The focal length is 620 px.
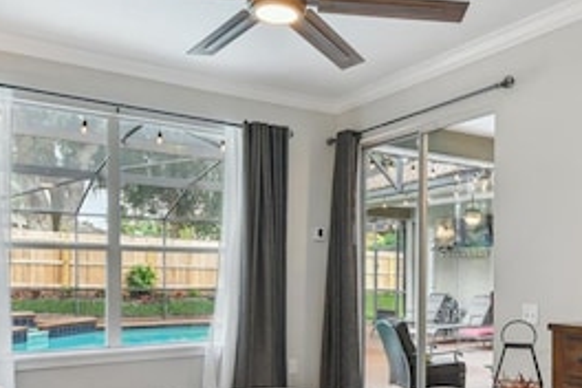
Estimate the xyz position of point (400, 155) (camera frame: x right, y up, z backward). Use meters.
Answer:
(0.90, 0.29, -4.93)

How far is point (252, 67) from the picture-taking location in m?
4.68

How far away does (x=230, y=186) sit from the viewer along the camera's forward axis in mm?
4951

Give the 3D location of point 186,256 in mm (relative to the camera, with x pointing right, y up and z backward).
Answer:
(-780, -512, -4918)

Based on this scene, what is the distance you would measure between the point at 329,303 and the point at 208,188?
1349 mm

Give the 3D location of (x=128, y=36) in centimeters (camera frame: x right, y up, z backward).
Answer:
(-98, 96, -425)

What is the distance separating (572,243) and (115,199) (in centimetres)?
317

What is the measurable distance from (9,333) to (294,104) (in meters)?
2.75

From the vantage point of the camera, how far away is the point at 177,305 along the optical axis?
16.0 ft

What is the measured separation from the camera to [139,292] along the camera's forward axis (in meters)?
4.76

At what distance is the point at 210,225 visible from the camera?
502 centimetres

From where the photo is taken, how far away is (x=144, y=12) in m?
3.82

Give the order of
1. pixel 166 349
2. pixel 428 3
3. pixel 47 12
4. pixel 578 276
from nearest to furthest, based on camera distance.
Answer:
pixel 428 3 → pixel 578 276 → pixel 47 12 → pixel 166 349

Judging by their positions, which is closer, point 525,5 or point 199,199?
point 525,5

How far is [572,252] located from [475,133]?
1333 mm

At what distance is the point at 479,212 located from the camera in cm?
422

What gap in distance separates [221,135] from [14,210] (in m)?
1.56

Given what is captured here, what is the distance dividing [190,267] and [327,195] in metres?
1.32

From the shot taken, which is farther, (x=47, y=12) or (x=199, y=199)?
(x=199, y=199)

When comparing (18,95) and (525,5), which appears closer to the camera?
(525,5)

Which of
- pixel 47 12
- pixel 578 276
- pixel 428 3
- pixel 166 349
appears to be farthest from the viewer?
pixel 166 349

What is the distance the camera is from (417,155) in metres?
4.66

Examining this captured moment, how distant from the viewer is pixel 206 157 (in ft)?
16.7
